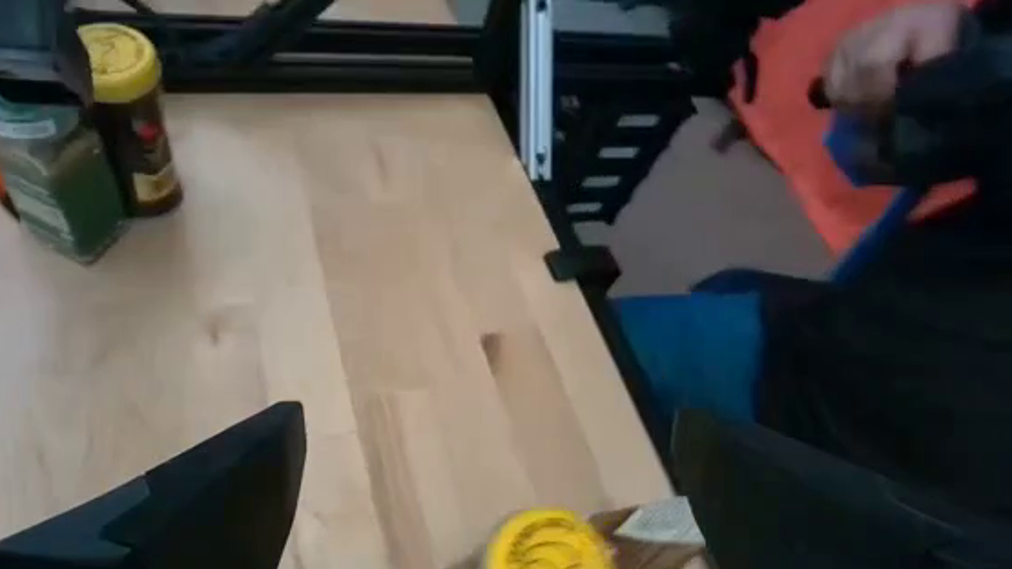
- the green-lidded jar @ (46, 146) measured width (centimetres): 6
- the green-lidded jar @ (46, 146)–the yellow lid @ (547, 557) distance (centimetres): 30
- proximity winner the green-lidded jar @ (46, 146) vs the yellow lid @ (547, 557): yellow lid
